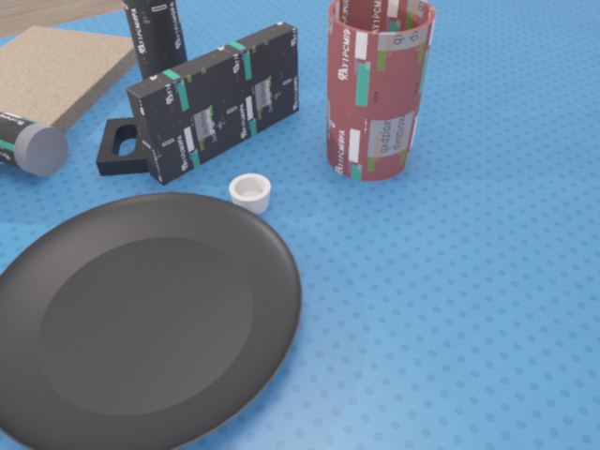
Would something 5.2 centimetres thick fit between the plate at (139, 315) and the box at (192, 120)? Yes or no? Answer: No.
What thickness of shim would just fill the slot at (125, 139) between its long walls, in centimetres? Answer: 2.2
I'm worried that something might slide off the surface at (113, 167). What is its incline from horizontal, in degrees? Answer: 90
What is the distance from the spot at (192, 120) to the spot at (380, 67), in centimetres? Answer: 17.5
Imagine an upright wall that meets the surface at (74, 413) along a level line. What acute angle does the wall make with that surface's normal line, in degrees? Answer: 19
